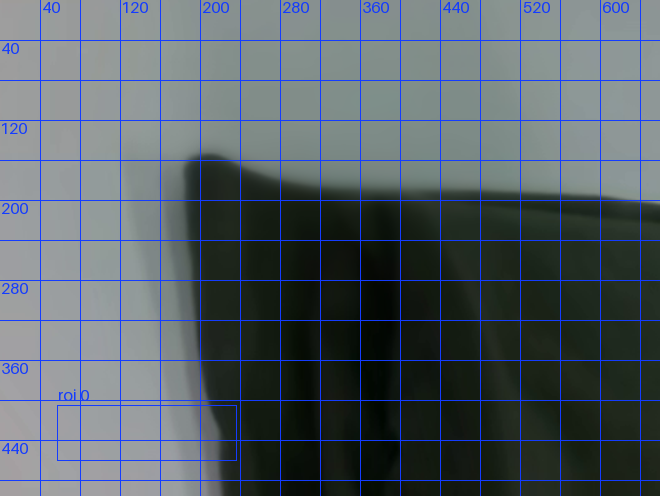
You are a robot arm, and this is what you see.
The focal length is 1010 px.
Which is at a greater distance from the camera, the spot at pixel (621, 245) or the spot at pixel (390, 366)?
The spot at pixel (621, 245).
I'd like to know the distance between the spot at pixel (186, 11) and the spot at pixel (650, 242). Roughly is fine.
15 centimeters.
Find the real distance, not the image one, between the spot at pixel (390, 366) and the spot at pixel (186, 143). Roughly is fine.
8 centimeters.
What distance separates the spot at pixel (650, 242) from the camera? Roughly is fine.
31 centimeters.
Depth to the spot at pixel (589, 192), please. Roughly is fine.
31 centimeters.
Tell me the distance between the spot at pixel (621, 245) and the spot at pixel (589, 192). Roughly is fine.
2 centimeters.
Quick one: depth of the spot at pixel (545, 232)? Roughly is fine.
29 centimeters.
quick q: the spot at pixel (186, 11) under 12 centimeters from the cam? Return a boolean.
False
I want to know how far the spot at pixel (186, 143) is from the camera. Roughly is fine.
25 centimeters.
